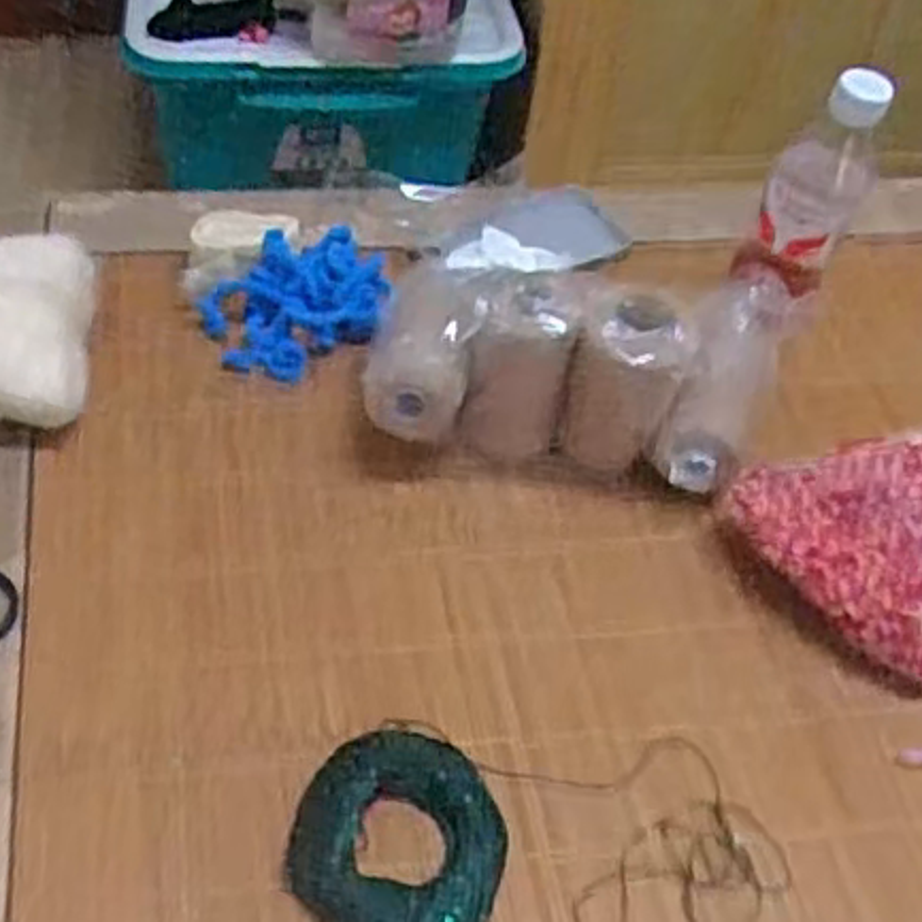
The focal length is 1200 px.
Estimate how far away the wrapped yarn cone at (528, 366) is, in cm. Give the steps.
Endpoints: (542, 274), (499, 459)
Real size ~ 11.0 cm
Size in the image = sqrt((542 - 499)**2 + (459 - 274)**2) = 190 px
Distance = focal length * real size / size in the image = 1200 * 11.0 / 190 = 69.5 cm
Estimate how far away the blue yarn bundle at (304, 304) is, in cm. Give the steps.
Endpoints: (222, 355), (384, 261)
Real size ~ 12.0 cm
Size in the image = sqrt((384 - 222)**2 + (355 - 261)**2) = 187 px
Distance = focal length * real size / size in the image = 1200 * 12.0 / 187 = 77.0 cm
